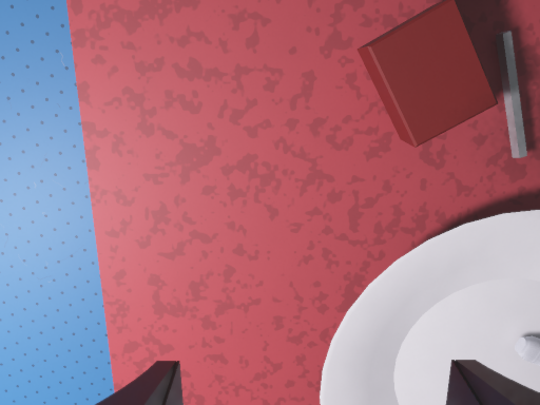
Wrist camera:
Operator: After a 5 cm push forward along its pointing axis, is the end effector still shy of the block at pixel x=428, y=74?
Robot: Yes
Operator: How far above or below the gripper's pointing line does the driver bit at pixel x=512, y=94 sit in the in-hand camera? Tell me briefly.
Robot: 6.9 cm up in the wrist view.
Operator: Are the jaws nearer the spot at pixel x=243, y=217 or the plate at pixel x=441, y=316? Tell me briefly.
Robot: The spot at pixel x=243, y=217 is closer.
